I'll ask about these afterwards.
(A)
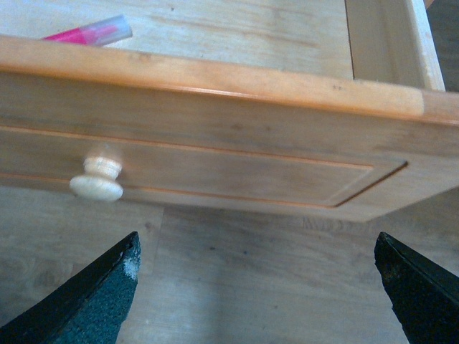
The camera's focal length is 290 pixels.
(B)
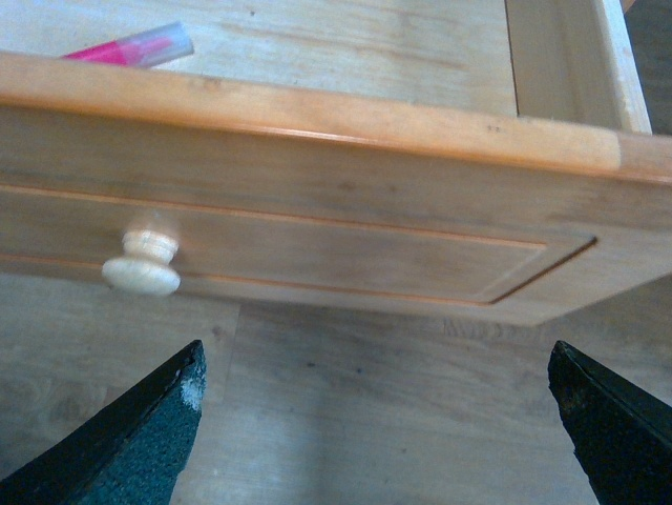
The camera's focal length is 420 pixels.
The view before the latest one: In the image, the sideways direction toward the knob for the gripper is left.
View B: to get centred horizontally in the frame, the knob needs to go right.
